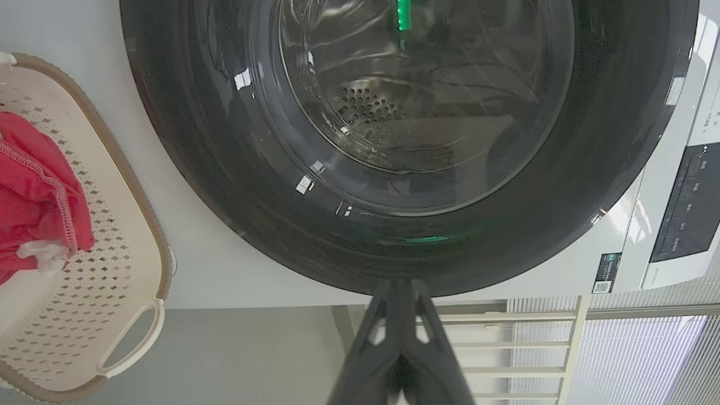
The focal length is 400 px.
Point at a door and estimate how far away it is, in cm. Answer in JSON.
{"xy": [204, 105], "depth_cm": 36.9}
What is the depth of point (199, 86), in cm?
36.0
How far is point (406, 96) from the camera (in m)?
0.423
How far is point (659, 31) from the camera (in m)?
0.312
